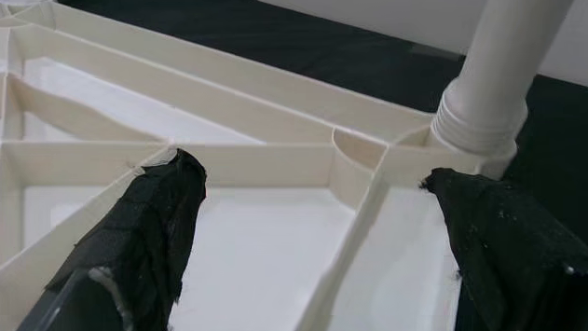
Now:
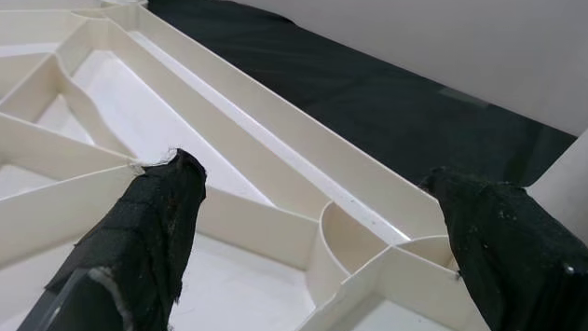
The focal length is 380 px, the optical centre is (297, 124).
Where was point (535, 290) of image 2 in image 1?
on the gripper
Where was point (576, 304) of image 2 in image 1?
on the gripper
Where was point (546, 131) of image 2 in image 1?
hidden
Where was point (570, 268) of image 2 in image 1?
on the gripper
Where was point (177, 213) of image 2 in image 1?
on the gripper
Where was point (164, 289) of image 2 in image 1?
on the gripper
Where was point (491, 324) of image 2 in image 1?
on the gripper
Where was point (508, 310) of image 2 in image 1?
on the gripper
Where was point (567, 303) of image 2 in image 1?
on the gripper
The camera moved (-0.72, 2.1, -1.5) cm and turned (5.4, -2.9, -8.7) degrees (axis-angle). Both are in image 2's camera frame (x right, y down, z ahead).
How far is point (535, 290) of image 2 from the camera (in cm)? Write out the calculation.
Match in image 1: it moves with the camera, so can't triangulate
Depth by eye ≈ 6.4 cm
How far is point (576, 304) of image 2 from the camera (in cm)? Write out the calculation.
Match in image 1: it moves with the camera, so can't triangulate
Depth by eye ≈ 6.0 cm
